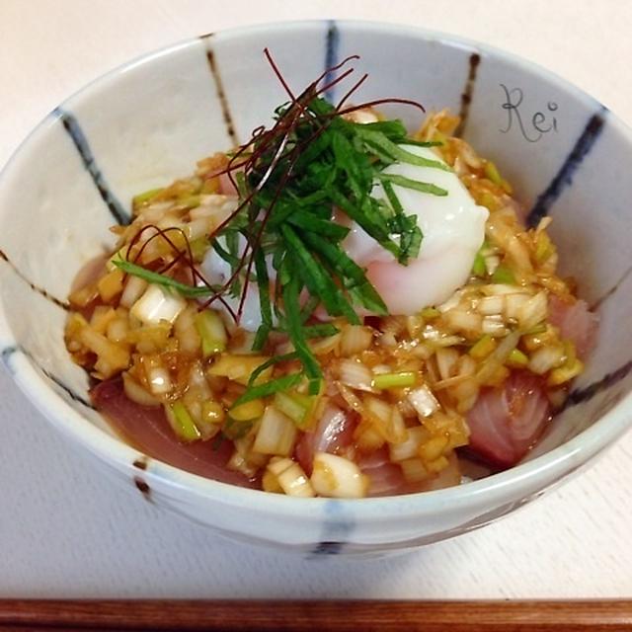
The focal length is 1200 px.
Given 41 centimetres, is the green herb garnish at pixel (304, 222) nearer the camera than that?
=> yes
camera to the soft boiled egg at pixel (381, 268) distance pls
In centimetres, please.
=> 25.2
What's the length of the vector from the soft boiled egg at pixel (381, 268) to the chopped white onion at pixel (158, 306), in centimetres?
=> 4.9
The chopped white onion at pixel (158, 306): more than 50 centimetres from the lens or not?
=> no
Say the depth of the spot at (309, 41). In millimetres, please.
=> 301
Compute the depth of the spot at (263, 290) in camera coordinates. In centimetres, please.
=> 24.6
